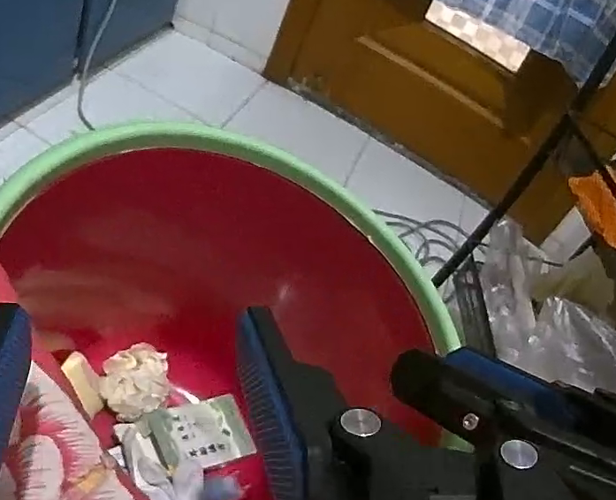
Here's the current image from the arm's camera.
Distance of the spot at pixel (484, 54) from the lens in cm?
116 cm

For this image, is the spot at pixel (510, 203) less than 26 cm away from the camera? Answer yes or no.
no

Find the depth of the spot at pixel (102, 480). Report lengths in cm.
15 cm

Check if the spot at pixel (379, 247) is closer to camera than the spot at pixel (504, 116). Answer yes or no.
yes

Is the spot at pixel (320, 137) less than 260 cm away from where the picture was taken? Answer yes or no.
yes

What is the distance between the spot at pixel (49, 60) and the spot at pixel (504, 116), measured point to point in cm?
103 cm

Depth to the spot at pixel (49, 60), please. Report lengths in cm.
91 cm

